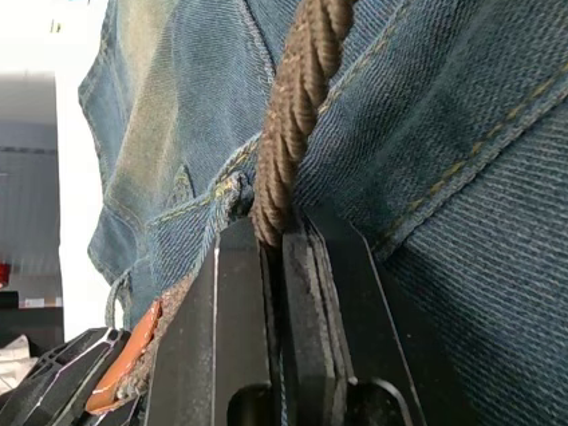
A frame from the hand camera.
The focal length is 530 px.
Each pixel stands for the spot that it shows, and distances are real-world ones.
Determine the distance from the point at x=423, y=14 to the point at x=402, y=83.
1.2 centimetres
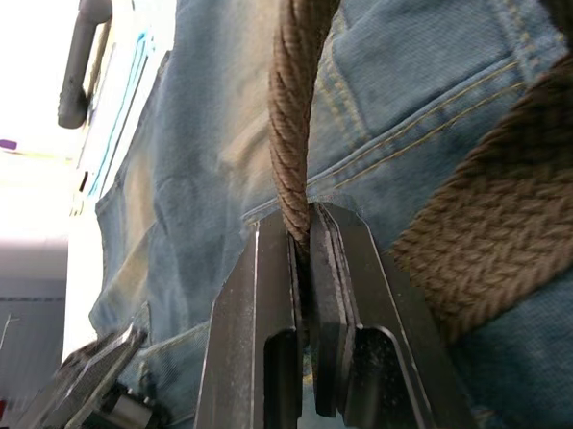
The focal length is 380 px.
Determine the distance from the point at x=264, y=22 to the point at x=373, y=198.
15.2 centimetres
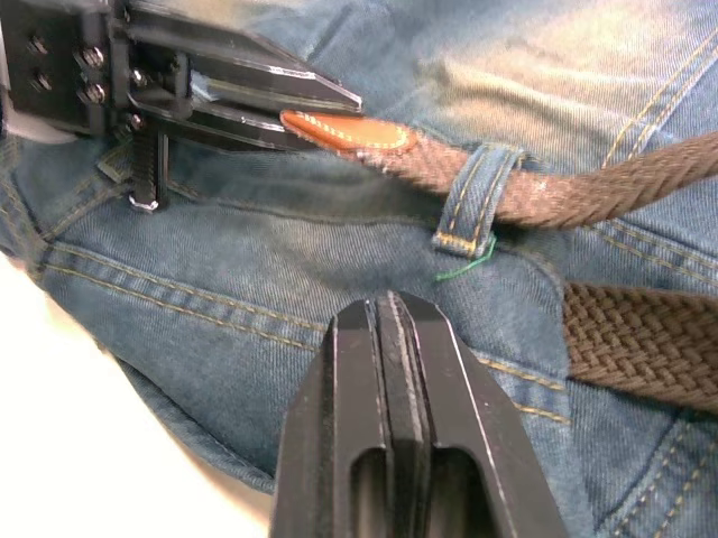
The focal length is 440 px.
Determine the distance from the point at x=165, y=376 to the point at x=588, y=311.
13.1 centimetres
